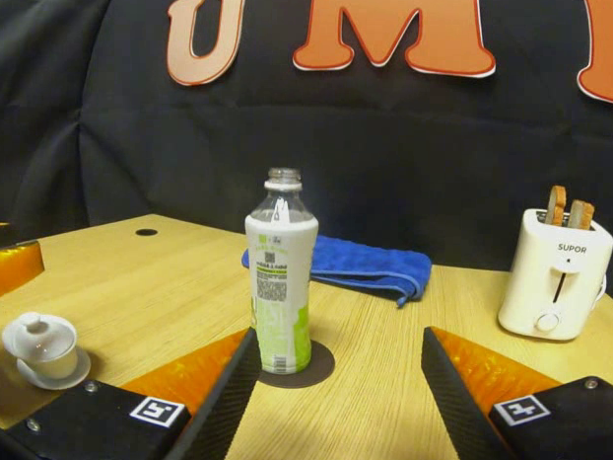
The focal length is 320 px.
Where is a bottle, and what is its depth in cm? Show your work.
Location: (281, 279)
Opposite edges: (248, 271), (310, 271)
Size in the image = 310 - 248 = 62 px
Real size ≈ 5.1 cm
Depth = focal length * real size / size in the image = 320 * 5.1 / 62 = 26.3 cm
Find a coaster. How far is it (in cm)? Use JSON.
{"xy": [311, 373], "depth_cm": 27.6}
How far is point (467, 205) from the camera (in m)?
0.52
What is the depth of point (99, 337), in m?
0.27
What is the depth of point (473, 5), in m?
0.42
